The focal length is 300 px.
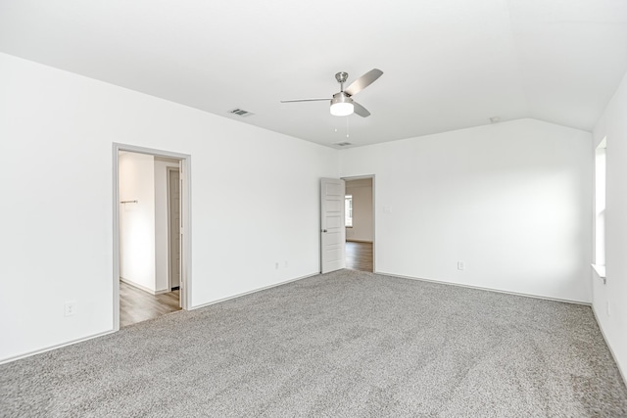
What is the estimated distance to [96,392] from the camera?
2.19 metres

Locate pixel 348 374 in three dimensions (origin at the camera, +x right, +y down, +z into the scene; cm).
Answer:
(28, 132, 241)

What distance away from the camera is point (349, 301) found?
4.36 metres

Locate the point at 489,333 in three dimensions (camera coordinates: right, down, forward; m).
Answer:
(1.85, 1.31, 3.18)

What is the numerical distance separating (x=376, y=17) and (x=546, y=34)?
3.86ft

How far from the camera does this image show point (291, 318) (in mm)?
3662

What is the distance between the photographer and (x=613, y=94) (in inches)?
106

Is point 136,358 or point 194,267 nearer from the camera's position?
point 136,358

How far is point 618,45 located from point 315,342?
10.8 feet

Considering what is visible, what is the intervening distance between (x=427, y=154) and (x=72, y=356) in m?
5.57

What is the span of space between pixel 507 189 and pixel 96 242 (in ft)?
18.0

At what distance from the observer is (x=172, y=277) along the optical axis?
16.8 ft

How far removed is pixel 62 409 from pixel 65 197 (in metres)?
1.89

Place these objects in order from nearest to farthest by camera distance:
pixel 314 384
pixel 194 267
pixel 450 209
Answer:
pixel 314 384, pixel 194 267, pixel 450 209

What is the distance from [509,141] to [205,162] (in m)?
4.55

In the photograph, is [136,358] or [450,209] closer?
[136,358]

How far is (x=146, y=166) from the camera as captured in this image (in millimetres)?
5000

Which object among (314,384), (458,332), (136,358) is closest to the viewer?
(314,384)

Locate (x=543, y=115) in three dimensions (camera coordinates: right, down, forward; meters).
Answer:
(3.05, -1.25, 4.01)

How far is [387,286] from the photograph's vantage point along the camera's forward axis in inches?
203

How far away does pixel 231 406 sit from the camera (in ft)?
6.63

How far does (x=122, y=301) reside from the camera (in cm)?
440
